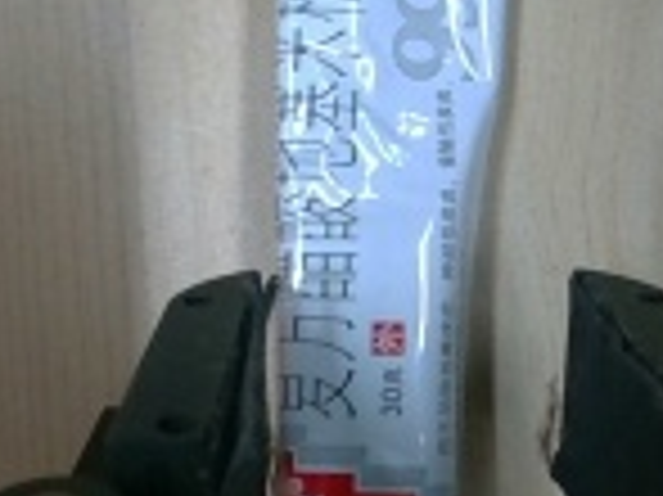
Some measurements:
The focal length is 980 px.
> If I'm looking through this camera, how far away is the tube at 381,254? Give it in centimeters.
11.1 cm
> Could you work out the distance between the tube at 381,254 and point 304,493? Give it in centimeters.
2.9 cm
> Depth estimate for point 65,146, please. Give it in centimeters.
13.7 cm
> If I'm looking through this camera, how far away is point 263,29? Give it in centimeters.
13.4 cm
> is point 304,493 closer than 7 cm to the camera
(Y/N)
N
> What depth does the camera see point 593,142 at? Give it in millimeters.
127 mm
